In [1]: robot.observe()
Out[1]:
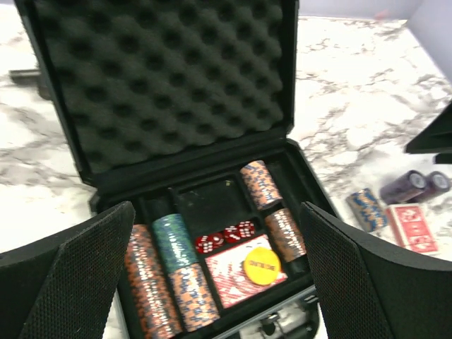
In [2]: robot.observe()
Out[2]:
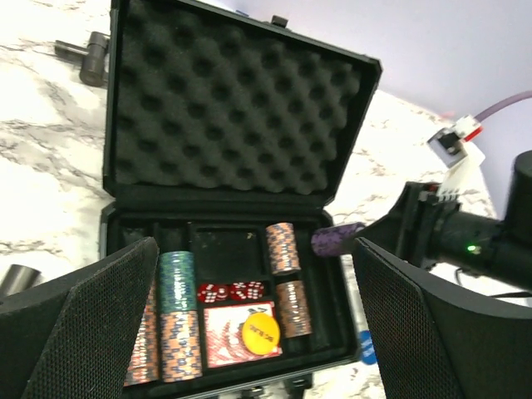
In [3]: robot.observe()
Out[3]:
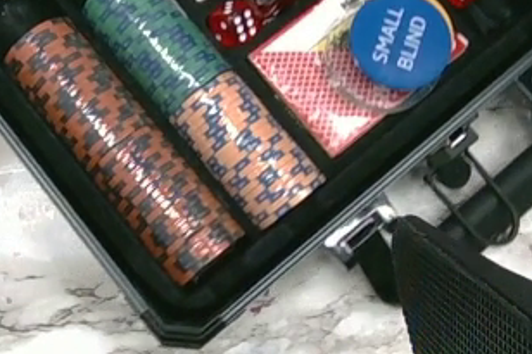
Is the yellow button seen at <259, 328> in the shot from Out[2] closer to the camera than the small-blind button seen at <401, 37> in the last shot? no
